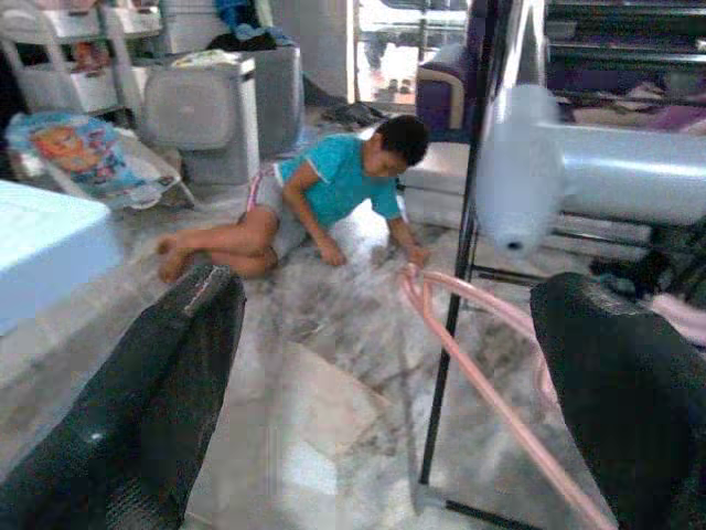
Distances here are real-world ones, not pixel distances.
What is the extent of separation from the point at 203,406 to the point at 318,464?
881 millimetres

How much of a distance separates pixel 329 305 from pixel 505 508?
659mm

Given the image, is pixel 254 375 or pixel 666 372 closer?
pixel 666 372

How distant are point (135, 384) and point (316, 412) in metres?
0.96

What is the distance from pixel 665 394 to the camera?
64 millimetres

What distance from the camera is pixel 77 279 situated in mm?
304

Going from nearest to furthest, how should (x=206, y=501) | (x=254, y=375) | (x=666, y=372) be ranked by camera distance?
(x=666, y=372) < (x=206, y=501) < (x=254, y=375)

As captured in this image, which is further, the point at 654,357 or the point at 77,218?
the point at 77,218

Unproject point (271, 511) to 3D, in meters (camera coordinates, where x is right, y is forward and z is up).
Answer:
(-0.147, 0.797, -0.455)

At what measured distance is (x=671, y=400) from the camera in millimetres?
63

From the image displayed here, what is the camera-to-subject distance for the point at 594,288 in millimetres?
85

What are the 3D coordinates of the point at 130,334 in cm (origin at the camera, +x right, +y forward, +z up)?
(-3.5, 7.0, -1.2)

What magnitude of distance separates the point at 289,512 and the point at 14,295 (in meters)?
0.69

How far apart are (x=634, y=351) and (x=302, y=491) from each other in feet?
2.88

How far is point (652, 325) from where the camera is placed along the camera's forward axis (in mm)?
75

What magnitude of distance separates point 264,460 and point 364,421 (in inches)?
8.71

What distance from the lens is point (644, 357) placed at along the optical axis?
0.07 m

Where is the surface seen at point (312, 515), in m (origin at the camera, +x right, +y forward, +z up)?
(-0.073, 0.795, -0.460)

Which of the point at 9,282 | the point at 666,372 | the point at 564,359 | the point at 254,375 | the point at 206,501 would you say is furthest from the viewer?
the point at 254,375

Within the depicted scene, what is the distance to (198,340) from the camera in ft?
0.24

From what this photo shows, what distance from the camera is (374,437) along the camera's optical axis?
0.92 metres

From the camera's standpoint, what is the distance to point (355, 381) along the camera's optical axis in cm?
103.8

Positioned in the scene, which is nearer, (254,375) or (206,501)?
(206,501)
